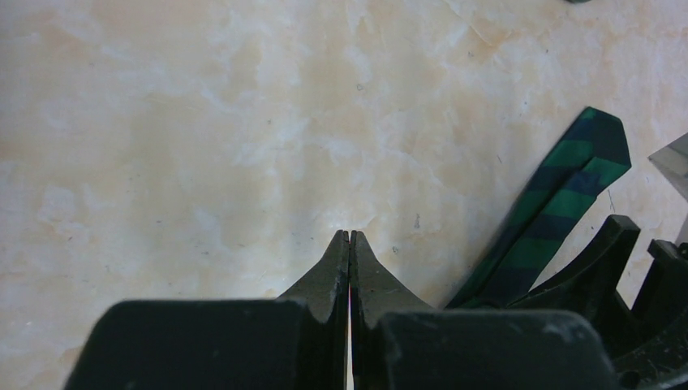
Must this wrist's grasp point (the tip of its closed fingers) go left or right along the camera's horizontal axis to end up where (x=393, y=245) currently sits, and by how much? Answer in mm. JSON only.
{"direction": "right", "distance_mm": 29}

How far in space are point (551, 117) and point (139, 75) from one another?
30.7 cm

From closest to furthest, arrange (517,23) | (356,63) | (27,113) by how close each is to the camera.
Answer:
(27,113)
(356,63)
(517,23)

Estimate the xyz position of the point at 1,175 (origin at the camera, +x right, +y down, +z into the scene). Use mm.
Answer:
(-154, -9, 154)

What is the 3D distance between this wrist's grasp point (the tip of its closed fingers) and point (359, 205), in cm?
7.7

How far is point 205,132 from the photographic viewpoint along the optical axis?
0.617 ft

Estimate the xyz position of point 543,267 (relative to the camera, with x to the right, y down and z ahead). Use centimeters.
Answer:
(16.2, 6.1, 29.2)

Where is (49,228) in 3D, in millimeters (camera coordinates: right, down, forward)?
(-139, 16, 160)

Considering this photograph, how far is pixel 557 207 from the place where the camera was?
0.296m

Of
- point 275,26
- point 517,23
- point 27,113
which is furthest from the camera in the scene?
point 517,23

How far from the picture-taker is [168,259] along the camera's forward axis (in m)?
0.181

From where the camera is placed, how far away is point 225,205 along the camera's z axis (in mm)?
192

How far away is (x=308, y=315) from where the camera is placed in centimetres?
3.7

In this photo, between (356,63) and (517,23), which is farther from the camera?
(517,23)

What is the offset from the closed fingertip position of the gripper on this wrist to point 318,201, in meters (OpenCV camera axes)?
(-0.019, -0.016, 0.065)

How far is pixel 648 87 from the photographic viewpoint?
0.363m

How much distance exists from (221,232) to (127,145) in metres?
0.063

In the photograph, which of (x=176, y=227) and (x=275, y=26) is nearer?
(x=176, y=227)

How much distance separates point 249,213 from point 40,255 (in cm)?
9.5

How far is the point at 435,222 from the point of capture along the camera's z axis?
25.0 centimetres

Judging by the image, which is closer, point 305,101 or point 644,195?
point 305,101

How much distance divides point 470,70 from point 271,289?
21.1 cm

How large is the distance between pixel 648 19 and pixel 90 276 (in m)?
0.529

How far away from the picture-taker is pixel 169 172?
181mm

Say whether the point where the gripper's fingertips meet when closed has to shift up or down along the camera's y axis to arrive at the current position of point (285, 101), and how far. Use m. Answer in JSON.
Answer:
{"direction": "up", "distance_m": 0.074}

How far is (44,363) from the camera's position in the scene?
160 mm

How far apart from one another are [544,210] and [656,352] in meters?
0.150
